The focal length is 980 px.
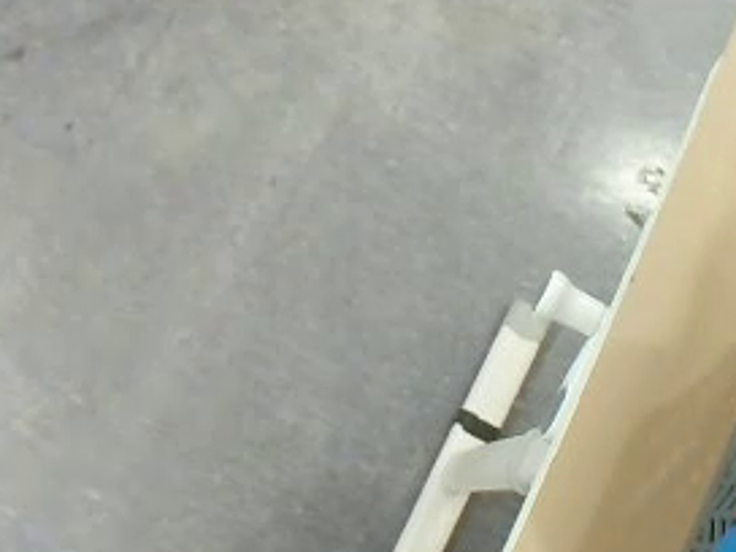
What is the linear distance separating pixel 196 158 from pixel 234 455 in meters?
0.42

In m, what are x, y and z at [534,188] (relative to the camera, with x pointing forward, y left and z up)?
(1.403, -0.239, 0.129)

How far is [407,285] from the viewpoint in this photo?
1.36 m

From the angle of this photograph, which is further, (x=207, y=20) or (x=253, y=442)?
(x=207, y=20)

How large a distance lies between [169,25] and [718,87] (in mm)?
1074

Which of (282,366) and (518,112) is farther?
(518,112)

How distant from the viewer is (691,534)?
443 mm

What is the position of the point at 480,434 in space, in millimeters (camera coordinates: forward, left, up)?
(1276, -146, -209)

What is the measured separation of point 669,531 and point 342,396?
898mm

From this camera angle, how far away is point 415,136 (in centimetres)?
140.5

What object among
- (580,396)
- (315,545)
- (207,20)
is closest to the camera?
(580,396)

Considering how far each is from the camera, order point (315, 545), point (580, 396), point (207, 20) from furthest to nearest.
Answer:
point (207, 20) → point (315, 545) → point (580, 396)

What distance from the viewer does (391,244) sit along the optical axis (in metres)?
1.37

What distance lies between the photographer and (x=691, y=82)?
57.61 inches

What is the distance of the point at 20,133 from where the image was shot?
1.36 metres

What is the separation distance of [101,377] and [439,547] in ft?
1.67

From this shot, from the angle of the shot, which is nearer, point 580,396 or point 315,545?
point 580,396

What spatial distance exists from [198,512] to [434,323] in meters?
0.41

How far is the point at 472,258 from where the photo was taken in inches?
54.10

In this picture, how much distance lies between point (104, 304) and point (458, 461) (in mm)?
527

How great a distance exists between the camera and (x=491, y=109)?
1424 millimetres

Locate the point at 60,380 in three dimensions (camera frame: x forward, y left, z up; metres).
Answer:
(1.296, 0.424, -0.136)

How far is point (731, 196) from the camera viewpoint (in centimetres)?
48.2
